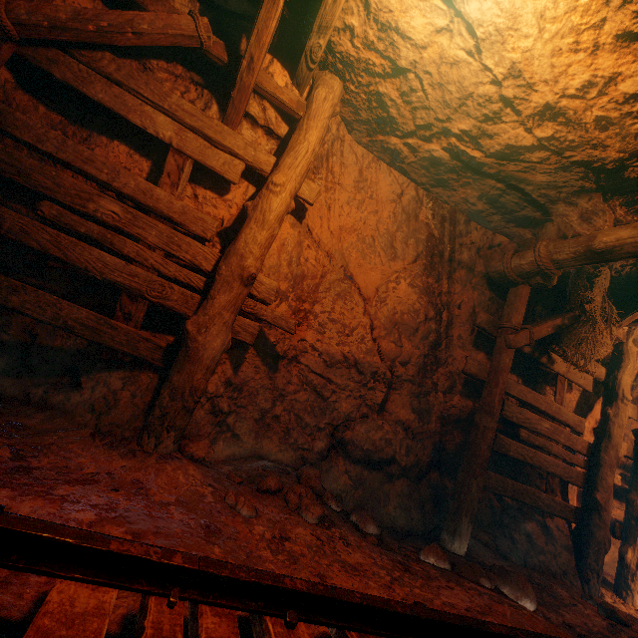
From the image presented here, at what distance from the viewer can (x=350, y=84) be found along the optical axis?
3650 millimetres

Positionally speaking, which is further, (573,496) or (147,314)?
(573,496)

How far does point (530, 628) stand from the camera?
2156 millimetres

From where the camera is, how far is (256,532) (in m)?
2.35

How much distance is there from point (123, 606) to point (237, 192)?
3.53 metres

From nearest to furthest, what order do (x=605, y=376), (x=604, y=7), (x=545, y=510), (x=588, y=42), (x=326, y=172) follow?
(x=604, y=7), (x=588, y=42), (x=326, y=172), (x=545, y=510), (x=605, y=376)

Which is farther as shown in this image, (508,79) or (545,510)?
(545,510)

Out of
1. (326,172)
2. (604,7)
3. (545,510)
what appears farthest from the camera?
(545,510)

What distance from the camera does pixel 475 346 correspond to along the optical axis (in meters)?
4.96

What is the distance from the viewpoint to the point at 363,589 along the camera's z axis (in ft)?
6.91

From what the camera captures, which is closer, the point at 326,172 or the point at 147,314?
the point at 147,314

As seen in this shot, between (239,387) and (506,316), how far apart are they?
3829 millimetres

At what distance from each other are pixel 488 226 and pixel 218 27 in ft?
14.8

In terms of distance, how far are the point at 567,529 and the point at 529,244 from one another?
4404 mm

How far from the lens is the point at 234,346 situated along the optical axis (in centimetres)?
348

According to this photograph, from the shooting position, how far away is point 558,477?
193 inches

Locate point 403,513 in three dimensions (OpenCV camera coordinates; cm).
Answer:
(108, 249, 407)

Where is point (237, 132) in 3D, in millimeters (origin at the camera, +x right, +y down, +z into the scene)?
(-918, -2111, 3604)

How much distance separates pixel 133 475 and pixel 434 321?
4046mm

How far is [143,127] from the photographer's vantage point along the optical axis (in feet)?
10.3

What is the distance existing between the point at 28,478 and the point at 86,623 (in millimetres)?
1493

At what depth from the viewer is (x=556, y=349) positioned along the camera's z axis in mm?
5059

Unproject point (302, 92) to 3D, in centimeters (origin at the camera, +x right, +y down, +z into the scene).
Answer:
(-18, -253, 356)
